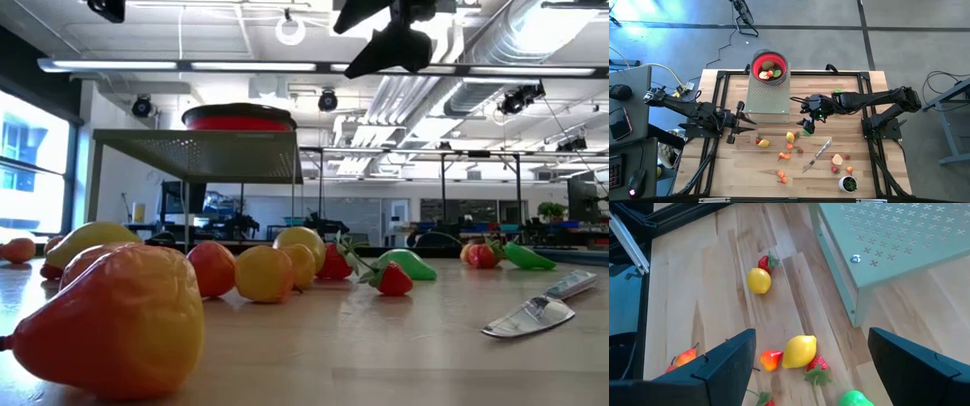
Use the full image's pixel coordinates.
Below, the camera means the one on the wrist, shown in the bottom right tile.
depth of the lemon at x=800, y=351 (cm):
29.1
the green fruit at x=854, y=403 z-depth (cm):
26.2
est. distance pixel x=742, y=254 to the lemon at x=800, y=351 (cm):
25.5
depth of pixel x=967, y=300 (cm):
28.5
